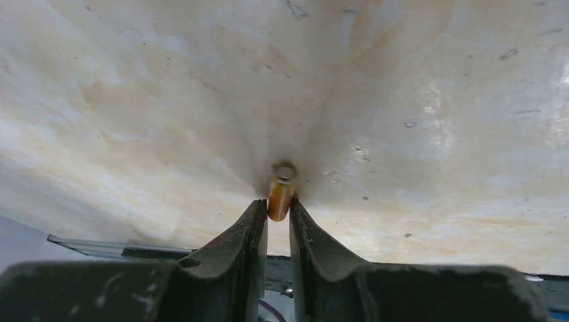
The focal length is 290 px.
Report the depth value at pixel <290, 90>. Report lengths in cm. 8.5cm.
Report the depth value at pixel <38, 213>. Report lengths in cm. 32.4cm.
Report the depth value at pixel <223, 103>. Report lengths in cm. 9.6cm.
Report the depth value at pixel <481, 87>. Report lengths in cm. 7.0cm.
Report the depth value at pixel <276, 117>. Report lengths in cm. 9.6cm.
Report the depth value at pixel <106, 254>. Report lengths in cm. 47.7cm.
